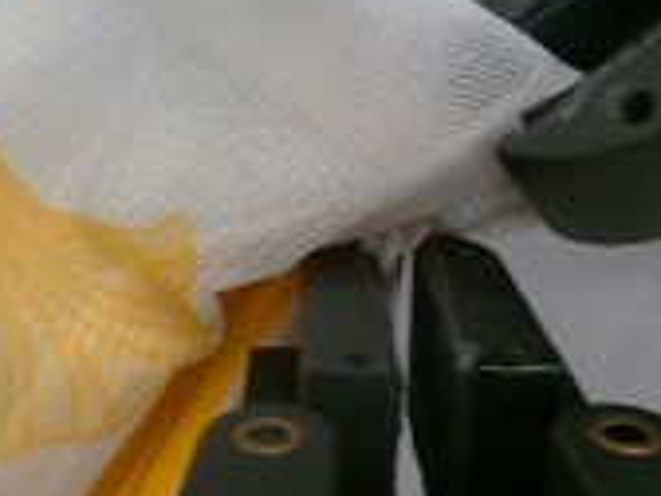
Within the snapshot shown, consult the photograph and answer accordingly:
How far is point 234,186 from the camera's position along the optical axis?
0.099 meters

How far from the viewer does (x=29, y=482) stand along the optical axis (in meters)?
0.101

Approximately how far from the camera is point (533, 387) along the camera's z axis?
0.071m

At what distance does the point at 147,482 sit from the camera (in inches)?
4.29

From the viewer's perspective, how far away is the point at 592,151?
8.3 cm

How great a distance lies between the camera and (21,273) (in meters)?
0.105

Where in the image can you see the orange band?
[163, 450]

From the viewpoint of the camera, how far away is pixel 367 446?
7.4 centimetres
